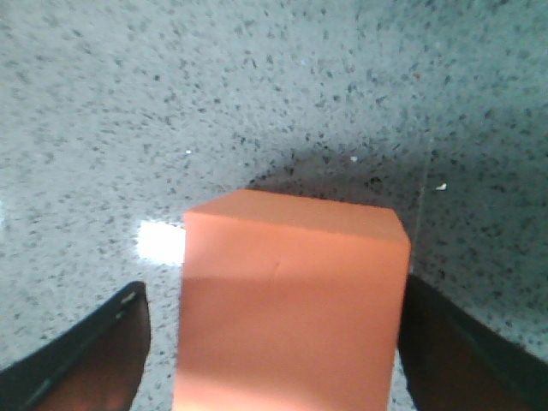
Which one is more distant from the lens: point (341, 360) or point (492, 247)? Reply in plain English. In terms of distance to the camera, between point (341, 360) and point (492, 247) the larger belongs to point (492, 247).
i need the depth for point (147, 171)
Measure in millimeters. Reply in plain English. Point (147, 171) appears at a camera distance of 177 mm.
Can you tell how far point (205, 297) is from the camera, in millimeters? Reply in plain English. Measured from the camera, point (205, 297) is 114 mm away.
